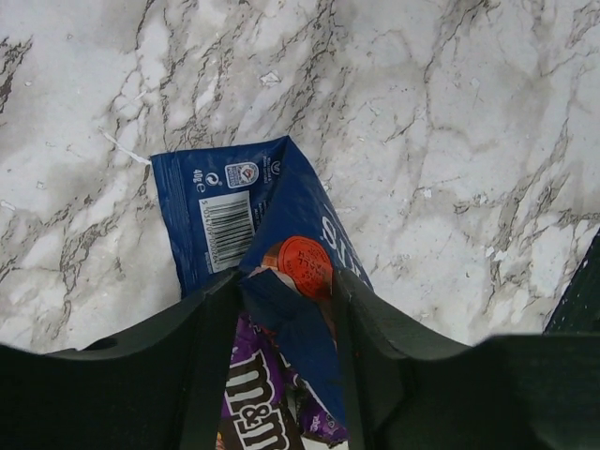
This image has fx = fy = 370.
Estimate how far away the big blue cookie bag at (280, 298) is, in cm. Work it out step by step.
Physical span ~ 15.7 cm
Opposite edges: (206, 150), (343, 424)
Apparent span = sqrt((343 - 206)**2 + (424 - 150)**2) = 306 px
Depth = focal length * physical span / apparent span = 370 * 15.7 / 306 = 19.0 cm
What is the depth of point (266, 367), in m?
0.179
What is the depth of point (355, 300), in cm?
10.6
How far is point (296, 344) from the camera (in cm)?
15.6
